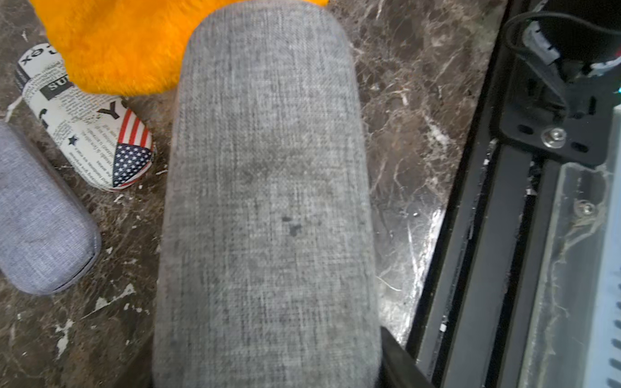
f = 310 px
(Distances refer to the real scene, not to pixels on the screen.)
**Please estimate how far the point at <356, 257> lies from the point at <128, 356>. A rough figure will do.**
21 cm

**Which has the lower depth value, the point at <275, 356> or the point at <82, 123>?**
the point at <275, 356>

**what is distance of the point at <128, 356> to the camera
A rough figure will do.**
21 cm

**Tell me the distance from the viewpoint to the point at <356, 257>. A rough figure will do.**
8 cm

